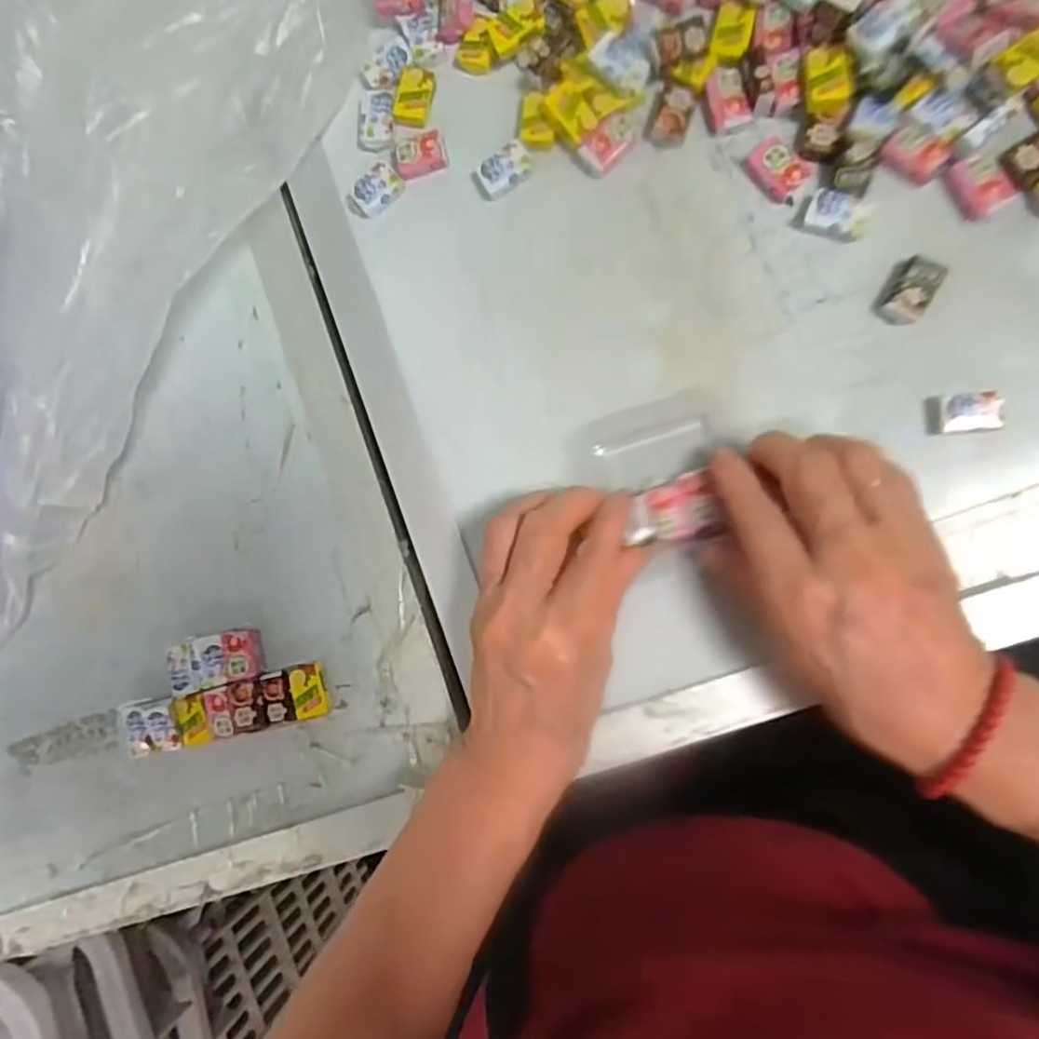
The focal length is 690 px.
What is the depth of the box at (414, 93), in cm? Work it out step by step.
Endpoints: (420, 67), (407, 127)
True size ≈ 3.1 cm
Apparent size = √((420 − 407)² + (127 − 67)²) = 61 px
Depth = focal length × true size / apparent size = 690 × 3.1 / 61 = 35.1 cm
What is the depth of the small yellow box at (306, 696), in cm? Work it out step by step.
Endpoints: (302, 664), (315, 718)
True size ≈ 2.8 cm
Apparent size = √((315 − 302)² + (718 − 664)²) = 56 px
Depth = focal length × true size / apparent size = 690 × 2.8 / 56 = 34.5 cm
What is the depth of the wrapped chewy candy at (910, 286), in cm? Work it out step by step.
Endpoints: (927, 258), (889, 324)
True size ≈ 3.4 cm
Apparent size = √((927 − 889)² + (324 − 258)²) = 76 px
Depth = focal length × true size / apparent size = 690 × 3.4 / 76 = 30.9 cm
